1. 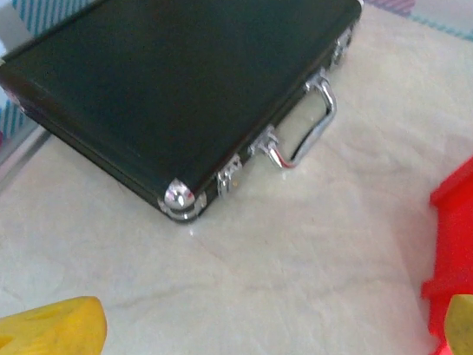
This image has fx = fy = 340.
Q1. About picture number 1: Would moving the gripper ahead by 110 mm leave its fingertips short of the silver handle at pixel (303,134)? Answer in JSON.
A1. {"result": true}

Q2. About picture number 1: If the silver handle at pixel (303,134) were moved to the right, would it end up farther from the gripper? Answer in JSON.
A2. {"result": true}

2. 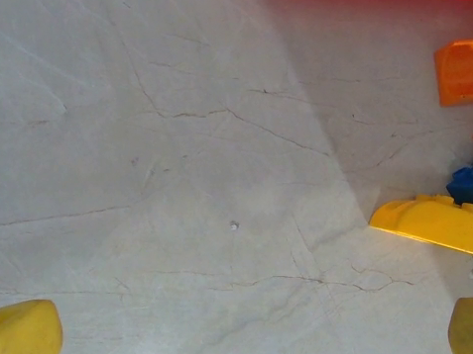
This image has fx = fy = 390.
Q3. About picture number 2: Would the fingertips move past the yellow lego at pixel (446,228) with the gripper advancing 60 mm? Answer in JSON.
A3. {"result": false}

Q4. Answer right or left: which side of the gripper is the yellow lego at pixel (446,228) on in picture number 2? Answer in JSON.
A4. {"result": "right"}

